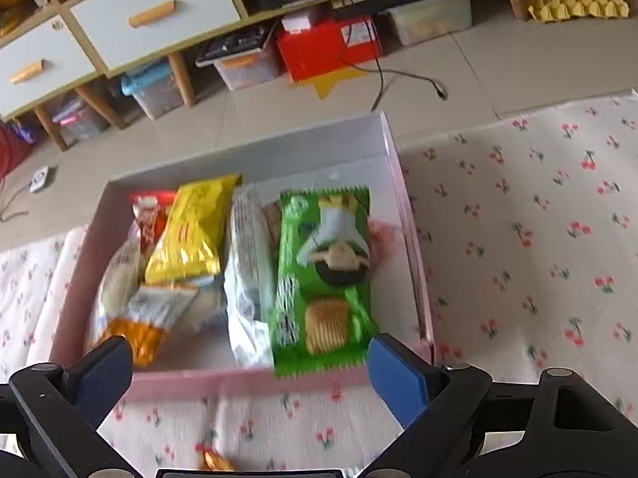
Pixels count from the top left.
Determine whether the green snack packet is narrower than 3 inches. yes
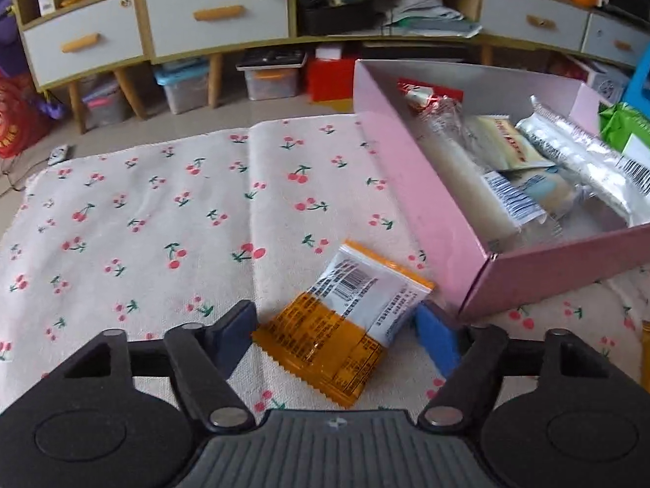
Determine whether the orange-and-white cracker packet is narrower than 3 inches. yes
